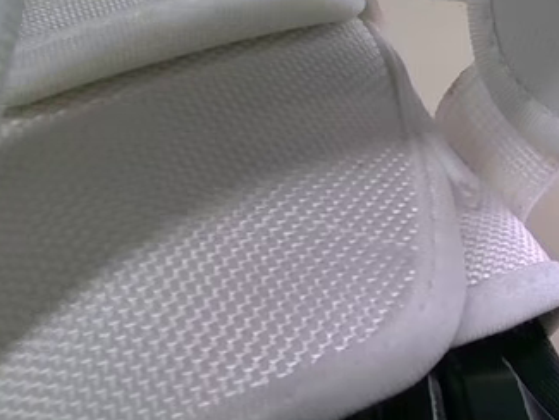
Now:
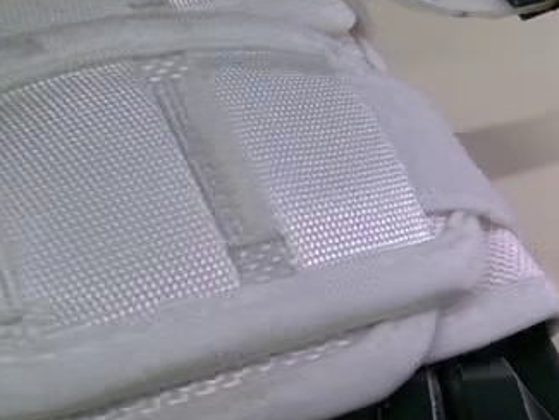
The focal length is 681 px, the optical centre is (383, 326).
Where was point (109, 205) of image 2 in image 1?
moved
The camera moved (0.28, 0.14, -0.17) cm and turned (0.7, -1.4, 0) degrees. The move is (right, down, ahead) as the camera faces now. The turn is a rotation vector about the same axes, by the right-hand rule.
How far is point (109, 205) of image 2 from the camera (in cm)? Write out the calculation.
In image 1: it moved, so can't triangulate
Estimated depth: about 7.3 cm
